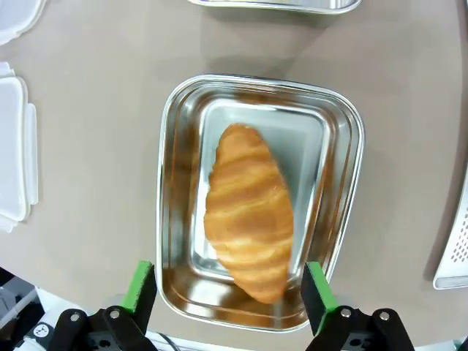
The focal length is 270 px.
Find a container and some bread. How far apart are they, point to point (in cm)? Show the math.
Container: pixel (311, 127), depth ≈ 19.5 cm
Bread: pixel (249, 222), depth ≈ 17.9 cm
Offset in the image plane ≈ 8.4 cm
Depth offset = 19.5 − 17.9 = 1.6 cm
Distance = √(offset in the image plane² + depth offset²) = √(8.4² + 1.6²) = 8.6 cm
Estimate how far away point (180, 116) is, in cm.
17.2
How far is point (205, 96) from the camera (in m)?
0.179
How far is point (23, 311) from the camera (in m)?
1.273
